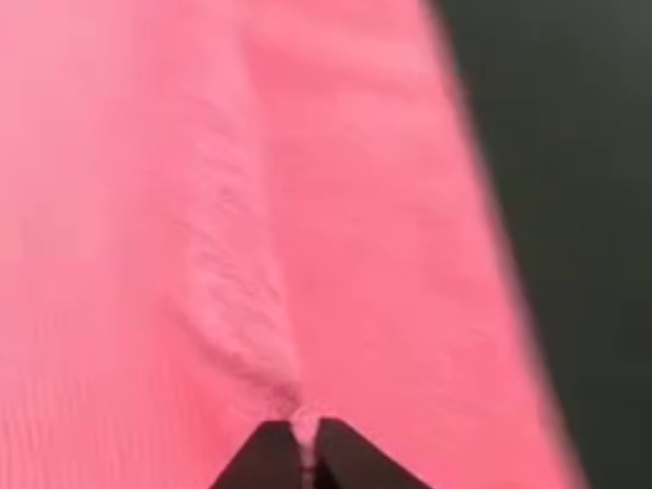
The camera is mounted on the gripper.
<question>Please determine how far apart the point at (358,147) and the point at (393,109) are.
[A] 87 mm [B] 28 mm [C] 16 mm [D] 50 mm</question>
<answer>[C] 16 mm</answer>
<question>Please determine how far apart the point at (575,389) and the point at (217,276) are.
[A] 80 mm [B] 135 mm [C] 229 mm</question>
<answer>[A] 80 mm</answer>
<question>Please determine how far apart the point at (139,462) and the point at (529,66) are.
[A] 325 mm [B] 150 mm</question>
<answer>[B] 150 mm</answer>
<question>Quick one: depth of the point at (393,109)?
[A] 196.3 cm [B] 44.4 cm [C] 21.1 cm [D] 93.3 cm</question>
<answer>[C] 21.1 cm</answer>
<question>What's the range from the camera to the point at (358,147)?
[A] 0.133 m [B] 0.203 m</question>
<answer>[B] 0.203 m</answer>
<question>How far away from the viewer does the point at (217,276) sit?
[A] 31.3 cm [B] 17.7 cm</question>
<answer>[B] 17.7 cm</answer>
